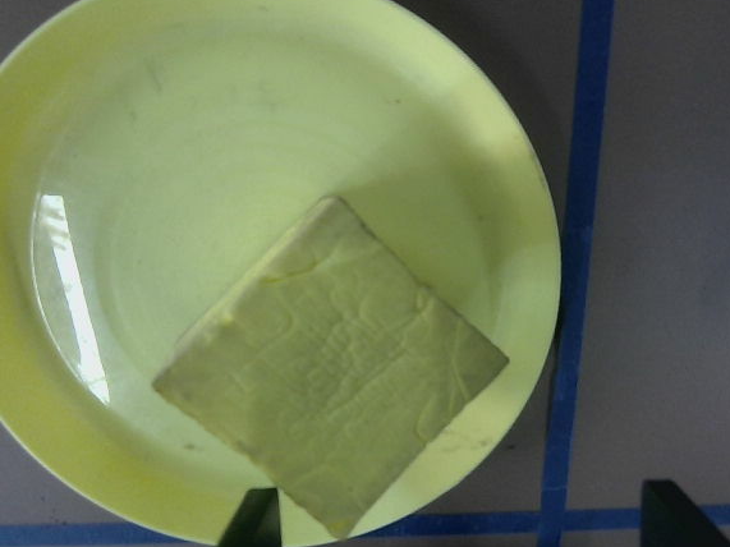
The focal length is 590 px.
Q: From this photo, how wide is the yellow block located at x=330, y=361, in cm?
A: 6.5
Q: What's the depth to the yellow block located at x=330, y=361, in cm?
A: 15.3
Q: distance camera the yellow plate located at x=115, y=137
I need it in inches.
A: 7.1
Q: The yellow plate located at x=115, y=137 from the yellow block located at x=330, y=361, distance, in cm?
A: 9.9
